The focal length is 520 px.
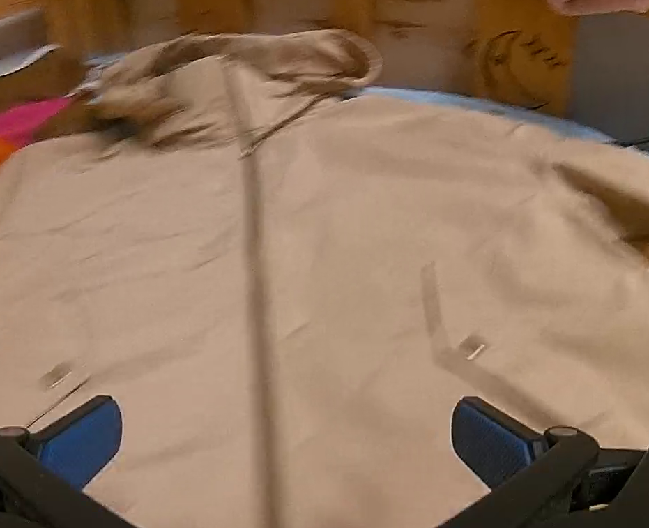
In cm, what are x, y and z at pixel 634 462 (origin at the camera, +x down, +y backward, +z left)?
(3.9, -8.4, -6.3)

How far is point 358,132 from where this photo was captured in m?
0.474

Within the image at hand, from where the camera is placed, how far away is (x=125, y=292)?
0.335 metres

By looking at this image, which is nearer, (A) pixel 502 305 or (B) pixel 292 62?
(A) pixel 502 305

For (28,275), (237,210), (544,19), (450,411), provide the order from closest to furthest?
(450,411)
(28,275)
(237,210)
(544,19)

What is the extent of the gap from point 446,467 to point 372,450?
3.6 centimetres

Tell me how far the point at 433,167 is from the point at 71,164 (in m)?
0.345

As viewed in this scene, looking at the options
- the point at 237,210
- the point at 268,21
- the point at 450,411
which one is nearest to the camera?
the point at 450,411

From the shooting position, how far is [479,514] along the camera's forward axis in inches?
2.67

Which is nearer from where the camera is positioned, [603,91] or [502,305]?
[502,305]

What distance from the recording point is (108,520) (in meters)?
0.062

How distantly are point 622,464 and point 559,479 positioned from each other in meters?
0.021

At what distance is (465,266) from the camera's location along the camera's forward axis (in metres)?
0.343

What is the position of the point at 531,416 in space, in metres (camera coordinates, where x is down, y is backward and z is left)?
(0.077, -0.242, -0.107)

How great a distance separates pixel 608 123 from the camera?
0.529m

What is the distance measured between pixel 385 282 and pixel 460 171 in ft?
0.465

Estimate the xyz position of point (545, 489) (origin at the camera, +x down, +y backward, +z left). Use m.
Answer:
(0.036, -0.073, -0.037)

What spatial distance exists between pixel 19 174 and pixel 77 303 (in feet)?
0.709

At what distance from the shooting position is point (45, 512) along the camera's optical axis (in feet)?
0.201

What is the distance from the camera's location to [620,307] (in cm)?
29.2

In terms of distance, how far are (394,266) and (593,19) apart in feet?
1.289

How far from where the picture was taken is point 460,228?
1.224ft

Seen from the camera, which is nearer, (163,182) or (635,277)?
(635,277)
